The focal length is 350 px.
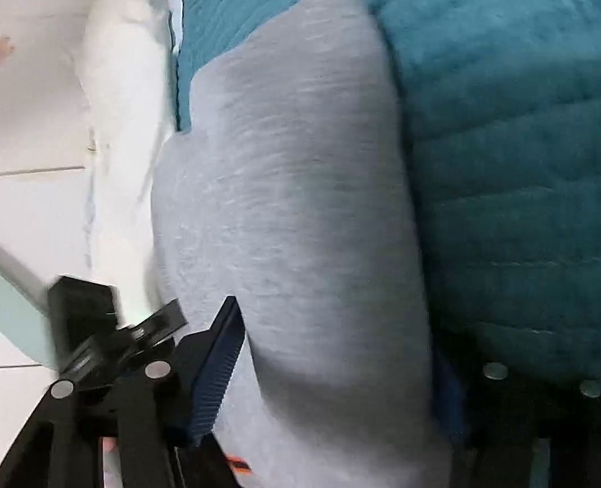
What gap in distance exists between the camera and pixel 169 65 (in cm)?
34.9

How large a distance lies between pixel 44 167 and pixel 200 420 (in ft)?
2.441

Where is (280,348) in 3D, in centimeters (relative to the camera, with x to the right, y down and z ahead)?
(-0.6, 3.2, 10.2)

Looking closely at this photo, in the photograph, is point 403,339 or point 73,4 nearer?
point 403,339

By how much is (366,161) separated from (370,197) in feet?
0.034

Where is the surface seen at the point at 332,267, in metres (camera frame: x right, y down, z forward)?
(0.008, 0.006, 0.094)

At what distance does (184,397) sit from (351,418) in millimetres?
49

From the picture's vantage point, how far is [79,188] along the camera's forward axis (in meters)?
0.622

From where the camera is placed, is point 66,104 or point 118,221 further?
point 66,104

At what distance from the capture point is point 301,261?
96 millimetres

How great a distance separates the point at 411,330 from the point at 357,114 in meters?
0.063

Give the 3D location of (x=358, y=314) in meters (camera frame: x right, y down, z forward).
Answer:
(0.016, 0.019, 0.092)

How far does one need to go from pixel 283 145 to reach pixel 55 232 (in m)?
0.719

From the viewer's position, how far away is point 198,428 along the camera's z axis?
0.238ft

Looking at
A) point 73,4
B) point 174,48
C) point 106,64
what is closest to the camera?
point 174,48

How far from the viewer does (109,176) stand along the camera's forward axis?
0.437 m

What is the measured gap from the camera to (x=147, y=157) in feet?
1.177

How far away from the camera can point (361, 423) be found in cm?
9.3

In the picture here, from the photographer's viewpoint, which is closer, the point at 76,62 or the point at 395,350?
the point at 395,350

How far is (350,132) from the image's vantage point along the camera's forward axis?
0.094 m

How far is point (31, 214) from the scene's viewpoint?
0.567 metres

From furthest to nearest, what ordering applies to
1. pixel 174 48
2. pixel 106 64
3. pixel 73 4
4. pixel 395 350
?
pixel 73 4 → pixel 106 64 → pixel 174 48 → pixel 395 350

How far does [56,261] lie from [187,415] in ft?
2.382
